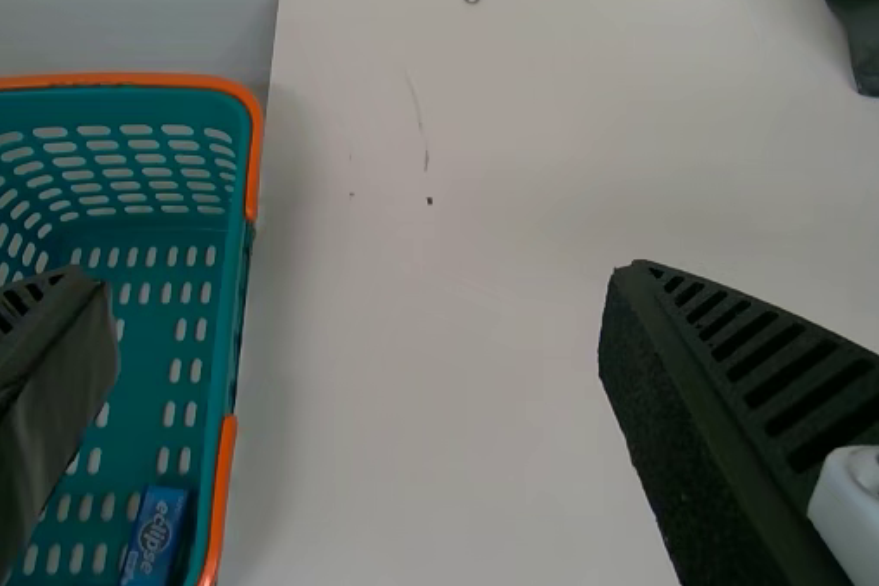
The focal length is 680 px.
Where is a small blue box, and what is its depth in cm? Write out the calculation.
Position in the image: (154, 547)
Edge pixels: (129, 537), (177, 548)
Apparent span = sqrt((177 - 129)**2 + (548 - 537)**2) = 49 px
True span ~ 3.8 cm
Distance = focal length * true span / apparent span = 680 * 3.8 / 49 = 52.7 cm
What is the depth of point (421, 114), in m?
0.54
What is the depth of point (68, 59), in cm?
69.0
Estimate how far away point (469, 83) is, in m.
0.55
